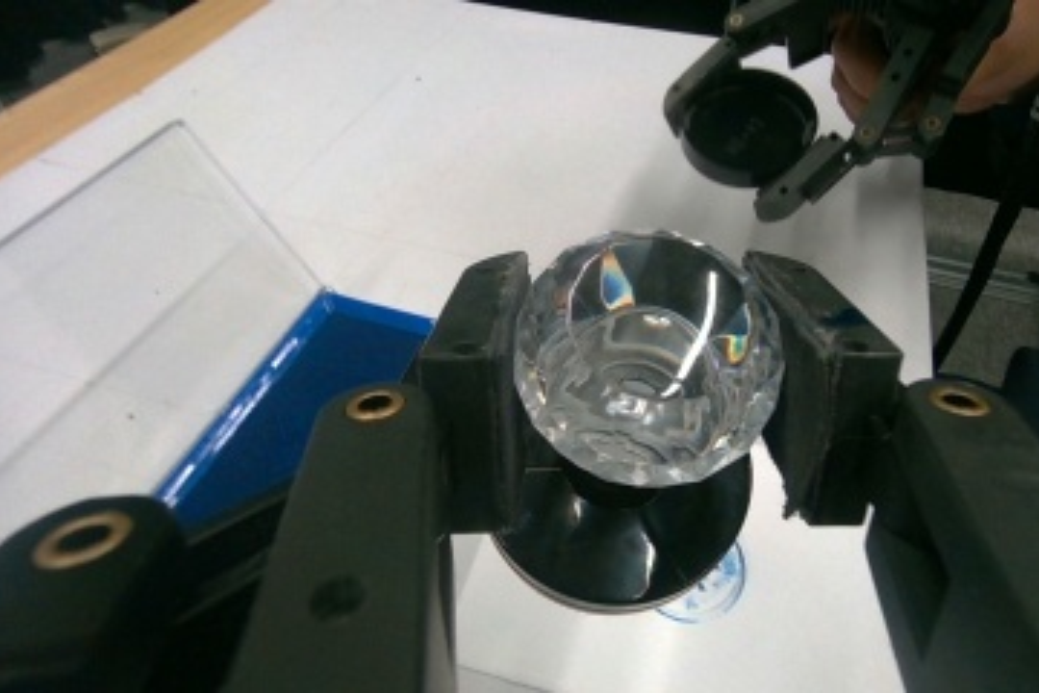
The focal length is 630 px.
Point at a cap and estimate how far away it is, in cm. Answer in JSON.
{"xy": [743, 122], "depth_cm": 25.1}
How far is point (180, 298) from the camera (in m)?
0.249
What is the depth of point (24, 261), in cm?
19.4
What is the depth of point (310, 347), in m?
0.256
